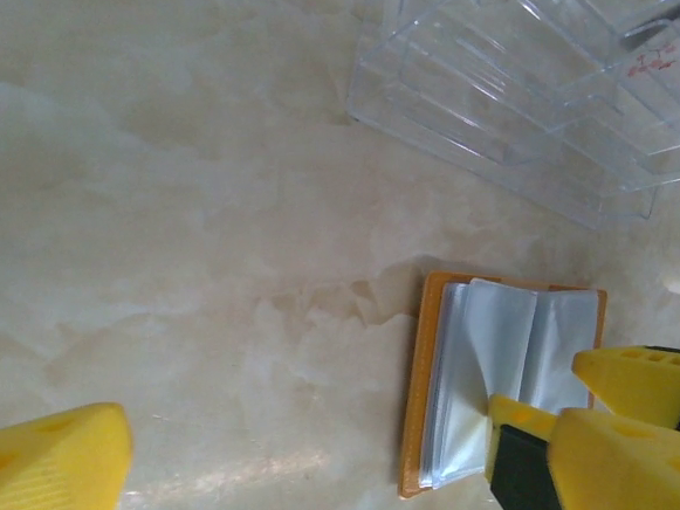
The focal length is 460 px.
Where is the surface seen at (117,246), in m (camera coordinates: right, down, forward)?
(-0.070, -0.003, 0.143)

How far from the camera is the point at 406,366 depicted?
0.694ft

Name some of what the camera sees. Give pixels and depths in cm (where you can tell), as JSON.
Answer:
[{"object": "holder", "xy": [502, 376], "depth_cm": 23.6}, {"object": "clear plastic stand", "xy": [520, 95]}]

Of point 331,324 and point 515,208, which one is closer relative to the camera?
point 331,324

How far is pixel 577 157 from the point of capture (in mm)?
278

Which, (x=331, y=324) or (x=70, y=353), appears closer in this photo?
(x=70, y=353)

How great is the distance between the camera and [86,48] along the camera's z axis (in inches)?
5.34

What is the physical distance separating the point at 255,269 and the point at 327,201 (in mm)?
40

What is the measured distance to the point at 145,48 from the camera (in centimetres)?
14.5

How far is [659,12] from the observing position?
18.7cm

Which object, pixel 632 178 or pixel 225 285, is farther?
pixel 632 178

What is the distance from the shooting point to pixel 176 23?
149mm

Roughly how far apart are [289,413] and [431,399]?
0.069 meters

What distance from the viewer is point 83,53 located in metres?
0.135

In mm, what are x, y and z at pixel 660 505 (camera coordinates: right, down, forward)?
(45, 35, 64)

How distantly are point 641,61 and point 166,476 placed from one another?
256mm

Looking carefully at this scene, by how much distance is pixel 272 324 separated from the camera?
0.569 ft

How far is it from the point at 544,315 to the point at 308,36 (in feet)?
0.606
